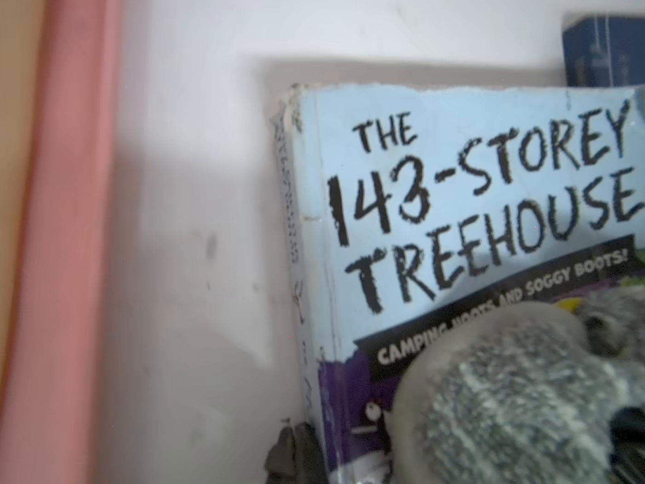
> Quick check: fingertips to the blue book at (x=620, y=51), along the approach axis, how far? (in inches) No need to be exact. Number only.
3
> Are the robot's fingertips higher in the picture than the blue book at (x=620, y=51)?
no
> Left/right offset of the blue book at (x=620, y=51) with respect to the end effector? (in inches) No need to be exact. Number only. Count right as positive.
5
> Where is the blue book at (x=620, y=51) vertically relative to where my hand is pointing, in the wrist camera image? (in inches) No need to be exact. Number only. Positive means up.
4
